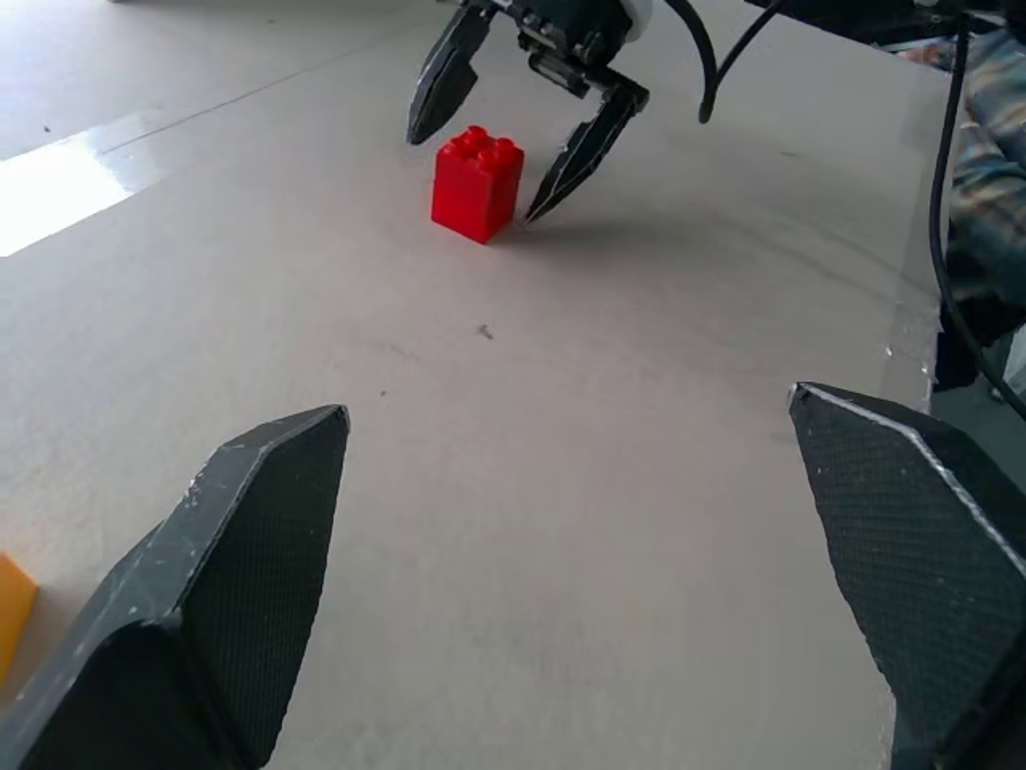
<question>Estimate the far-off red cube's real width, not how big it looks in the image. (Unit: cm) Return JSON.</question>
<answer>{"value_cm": 3.8}</answer>
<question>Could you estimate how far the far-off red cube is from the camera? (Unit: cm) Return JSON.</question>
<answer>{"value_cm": 27.4}</answer>
